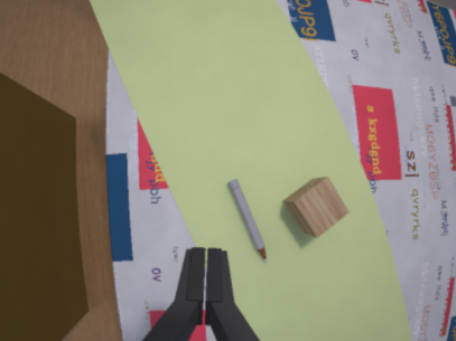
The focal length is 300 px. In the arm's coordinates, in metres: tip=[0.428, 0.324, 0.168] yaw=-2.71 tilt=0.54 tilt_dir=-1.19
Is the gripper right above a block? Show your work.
Block: at (316, 206)
Going straight down, the gripper lands at: (202, 220)
Gap right in the image ≈ 0.107 m
Gap up in the image ≈ 0.021 m
Image right, in the arm's axes = (cos(yaw), sin(yaw)) = (cos(-2.71), sin(-2.71)) = (-0.908, -0.418)
Image up, in the arm's axes = (-sin(yaw), cos(yaw)) = (0.418, -0.908)
Move = gap right * image right + gap up * image up = 0.107 * (-0.908, -0.418) + 0.021 * (0.418, -0.908) = (-0.088, -0.064) m
New position = tip + move = (0.428, 0.324) + (-0.088, -0.064) = (0.340, 0.260) m
Length of the move = sqrt((-0.088)^2 + (-0.064)^2) = 0.109 m
Lined up (within 0.02 m)? 0.109 >= 0.02, so no
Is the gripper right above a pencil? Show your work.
Pencil: at (248, 217)
Going straight down, the gripper lands at: (202, 220)
Gap right in the image ≈ 0.045 m
Gap up in the image ≈ 0.005 m
Image right, in the arm's axes = (cos(yaw), sin(yaw)) = (cos(-2.71), sin(-2.71)) = (-0.908, -0.418)
Image up, in the arm's axes = (-sin(yaw), cos(yaw)) = (0.418, -0.908)
Move = gap right * image right + gap up * image up = 0.045 * (-0.908, -0.418) + 0.005 * (0.418, -0.908) = (-0.039, -0.023) m
New position = tip + move = (0.428, 0.324) + (-0.039, -0.023) = (0.389, 0.301) m
Length of the move = sqrt((-0.039)^2 + (-0.023)^2) = 0.045 m
Lined up (within 0.02 m)? 0.045 >= 0.02, so no
